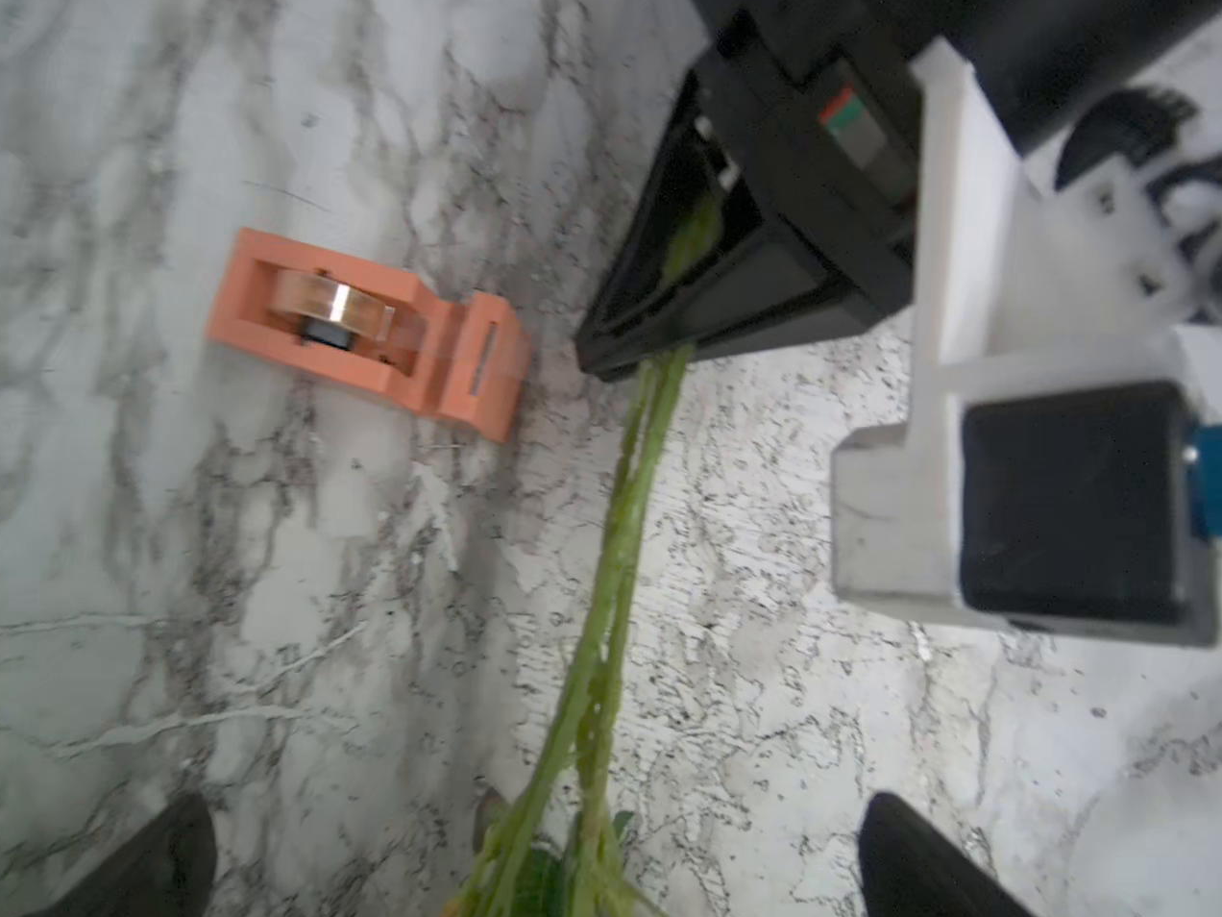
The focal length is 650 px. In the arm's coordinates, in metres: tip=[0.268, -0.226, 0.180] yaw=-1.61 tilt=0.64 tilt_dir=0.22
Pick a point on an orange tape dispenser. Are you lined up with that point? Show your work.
Orange tape dispenser: pixel (337, 315)
Spot straight below the gripper: (598, 659)
Offset right in the picture: about -0.086 m
Offset up in the picture: about 0.117 m
Picture right, in the arm's axes = (cos(yaw), sin(yaw)) = (cos(-1.61), sin(-1.61)) = (-0.039, -0.999)
Picture up, in the arm's axes = (-sin(yaw), cos(yaw)) = (0.999, -0.039)
Move = offset right * picture right + offset up * picture up = -0.086 * (-0.039, -0.999) + 0.117 * (0.999, -0.039) = (0.120, 0.081) m
Target = tip + move = (0.268, -0.226) + (0.120, 0.081) = (0.388, -0.145) m
Distance to move = sqrt(0.120^2 + 0.081^2) = 0.145 m
Lined up (within 0.02 m)? 0.145 >= 0.02, so no
